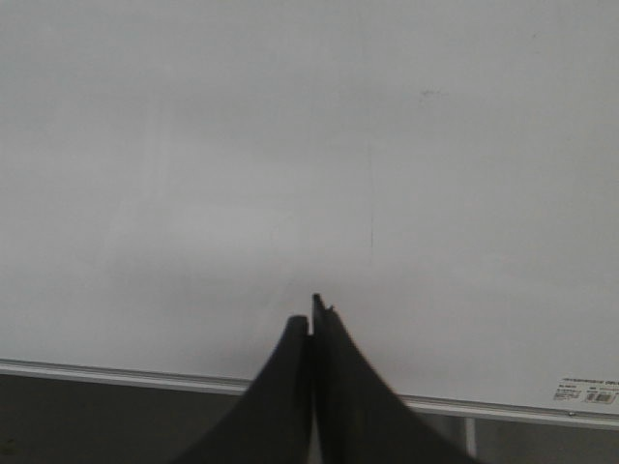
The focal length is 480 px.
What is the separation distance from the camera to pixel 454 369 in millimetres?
358

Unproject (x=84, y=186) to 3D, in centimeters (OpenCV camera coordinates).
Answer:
(-13.4, -2.1, 29.0)

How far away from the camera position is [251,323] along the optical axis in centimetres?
34.7

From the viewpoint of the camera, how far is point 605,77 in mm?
236

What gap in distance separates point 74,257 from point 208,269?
0.296 ft

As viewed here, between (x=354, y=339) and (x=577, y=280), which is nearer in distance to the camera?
(x=577, y=280)

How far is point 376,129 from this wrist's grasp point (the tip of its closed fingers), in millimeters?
166

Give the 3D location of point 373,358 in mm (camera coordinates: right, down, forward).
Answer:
(51, 103, 358)

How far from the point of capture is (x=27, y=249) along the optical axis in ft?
1.056

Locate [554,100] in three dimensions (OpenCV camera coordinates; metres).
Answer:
(0.125, -0.061, 0.243)

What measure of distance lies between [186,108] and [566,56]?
193mm

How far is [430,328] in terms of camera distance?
1.100 feet

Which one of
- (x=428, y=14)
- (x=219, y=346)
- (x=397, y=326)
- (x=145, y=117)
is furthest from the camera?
(x=219, y=346)

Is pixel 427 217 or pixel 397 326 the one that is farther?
pixel 397 326

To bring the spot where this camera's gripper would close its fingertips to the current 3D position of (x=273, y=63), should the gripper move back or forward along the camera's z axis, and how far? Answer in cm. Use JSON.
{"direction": "forward", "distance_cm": 12.6}

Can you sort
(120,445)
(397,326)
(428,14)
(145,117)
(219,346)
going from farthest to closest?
1. (120,445)
2. (219,346)
3. (397,326)
4. (145,117)
5. (428,14)

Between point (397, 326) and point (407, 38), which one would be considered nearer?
point (407, 38)

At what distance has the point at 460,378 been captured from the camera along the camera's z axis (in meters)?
0.363

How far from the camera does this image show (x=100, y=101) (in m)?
0.260

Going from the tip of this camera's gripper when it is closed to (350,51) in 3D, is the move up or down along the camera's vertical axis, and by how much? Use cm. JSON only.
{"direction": "up", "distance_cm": 11.6}

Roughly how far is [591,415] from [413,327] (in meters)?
0.168

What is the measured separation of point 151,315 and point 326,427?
0.292 metres

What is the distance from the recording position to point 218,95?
0.253 meters

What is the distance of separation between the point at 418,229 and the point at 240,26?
152 mm

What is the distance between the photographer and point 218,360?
374mm

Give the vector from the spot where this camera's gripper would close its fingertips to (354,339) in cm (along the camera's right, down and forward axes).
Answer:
(3.2, 5.5, 23.2)
